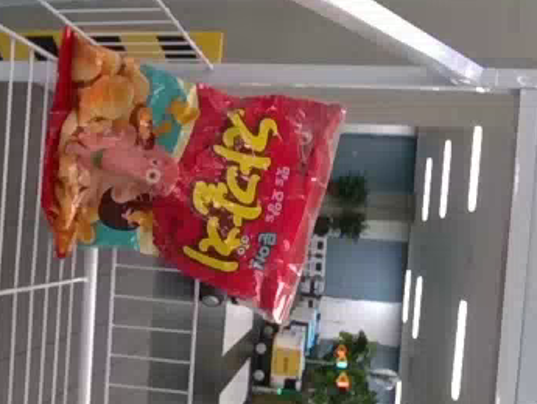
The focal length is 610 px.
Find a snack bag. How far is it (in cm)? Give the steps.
Location: (193, 175)
Edges: (47, 140), (314, 215)
Apparent size = sqrt((314 - 47)^2 + (215 - 140)^2) = 277 px
Actual size: about 20.9 cm
Depth = focal length * actual size / apparent size = 610 * 20.9 / 277 = 46.0 cm
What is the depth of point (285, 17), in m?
1.508
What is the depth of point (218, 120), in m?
0.446
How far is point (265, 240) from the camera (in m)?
0.460
